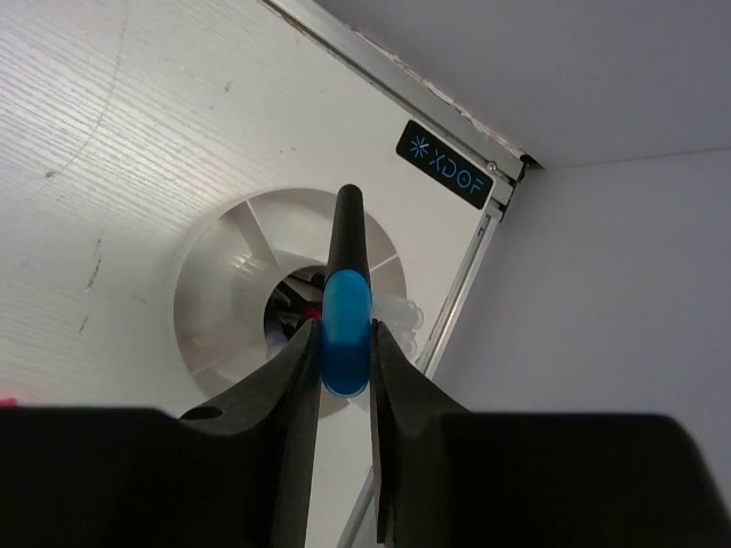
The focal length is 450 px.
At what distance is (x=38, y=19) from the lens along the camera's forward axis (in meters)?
0.27

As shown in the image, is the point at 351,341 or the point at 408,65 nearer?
the point at 351,341

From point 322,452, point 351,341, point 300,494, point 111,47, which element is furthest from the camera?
point 322,452

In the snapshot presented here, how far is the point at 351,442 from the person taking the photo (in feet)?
1.34

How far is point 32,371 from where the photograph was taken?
0.29 m

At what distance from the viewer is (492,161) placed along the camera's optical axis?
1.499ft

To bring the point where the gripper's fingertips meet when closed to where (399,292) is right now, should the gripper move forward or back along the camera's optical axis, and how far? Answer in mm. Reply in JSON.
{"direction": "forward", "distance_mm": 160}

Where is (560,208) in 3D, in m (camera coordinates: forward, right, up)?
(0.439, 0.191, 0.071)

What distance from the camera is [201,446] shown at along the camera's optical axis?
0.140 ft

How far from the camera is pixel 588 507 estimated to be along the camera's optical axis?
30 mm

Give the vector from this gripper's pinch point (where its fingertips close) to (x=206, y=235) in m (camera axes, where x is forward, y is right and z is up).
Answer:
(0.096, -0.082, 0.041)

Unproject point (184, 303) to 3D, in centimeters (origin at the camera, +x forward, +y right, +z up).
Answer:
(24.8, -10.1, -1.2)

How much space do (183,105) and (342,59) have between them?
0.443ft

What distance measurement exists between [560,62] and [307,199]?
0.21 metres

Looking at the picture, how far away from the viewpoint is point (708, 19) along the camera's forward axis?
0.24 meters

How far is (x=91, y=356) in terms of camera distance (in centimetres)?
30.9

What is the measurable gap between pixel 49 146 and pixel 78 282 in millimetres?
89

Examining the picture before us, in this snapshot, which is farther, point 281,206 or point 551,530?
point 281,206

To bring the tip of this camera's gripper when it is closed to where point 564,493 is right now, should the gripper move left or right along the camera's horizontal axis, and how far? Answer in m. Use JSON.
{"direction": "right", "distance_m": 0.020}

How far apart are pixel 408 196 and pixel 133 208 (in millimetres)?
222

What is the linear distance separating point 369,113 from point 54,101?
0.22m

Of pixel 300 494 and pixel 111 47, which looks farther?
pixel 111 47

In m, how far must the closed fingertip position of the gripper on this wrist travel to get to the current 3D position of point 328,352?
0.02

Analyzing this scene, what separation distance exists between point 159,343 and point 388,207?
215 millimetres

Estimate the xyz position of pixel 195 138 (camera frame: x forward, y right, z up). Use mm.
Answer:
(320, -122, 102)

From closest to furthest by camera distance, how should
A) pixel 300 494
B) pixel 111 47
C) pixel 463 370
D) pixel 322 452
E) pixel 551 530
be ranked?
pixel 551 530, pixel 300 494, pixel 111 47, pixel 322 452, pixel 463 370

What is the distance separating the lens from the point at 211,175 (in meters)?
0.33
